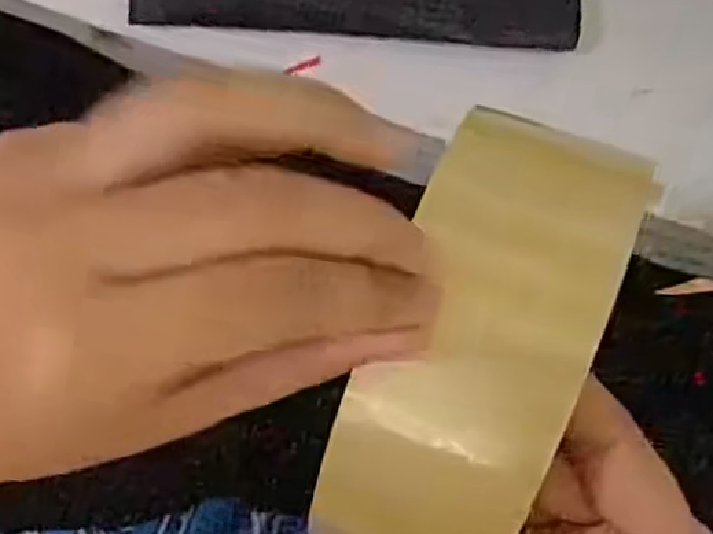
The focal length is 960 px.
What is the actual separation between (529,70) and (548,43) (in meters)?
0.015

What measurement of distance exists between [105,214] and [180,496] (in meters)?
0.280

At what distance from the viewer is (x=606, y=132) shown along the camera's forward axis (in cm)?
44.4

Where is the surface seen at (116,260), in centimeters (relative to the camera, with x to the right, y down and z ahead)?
(-4.5, -0.1, 17.4)

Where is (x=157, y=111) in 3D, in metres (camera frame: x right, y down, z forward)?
(-0.038, -0.029, 0.179)

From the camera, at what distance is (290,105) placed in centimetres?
18.5

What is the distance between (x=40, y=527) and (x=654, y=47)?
347 millimetres

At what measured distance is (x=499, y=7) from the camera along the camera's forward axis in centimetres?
44.5

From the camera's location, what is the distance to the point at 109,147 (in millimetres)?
176

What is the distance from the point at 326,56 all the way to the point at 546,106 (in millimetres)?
100

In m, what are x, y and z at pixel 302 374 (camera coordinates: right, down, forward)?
(-0.012, 0.023, 0.200)

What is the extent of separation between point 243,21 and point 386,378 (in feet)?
0.834

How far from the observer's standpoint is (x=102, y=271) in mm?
173

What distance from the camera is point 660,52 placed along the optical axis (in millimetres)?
456

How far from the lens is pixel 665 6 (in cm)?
46.1

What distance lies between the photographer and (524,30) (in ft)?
1.460

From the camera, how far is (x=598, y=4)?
45.8cm
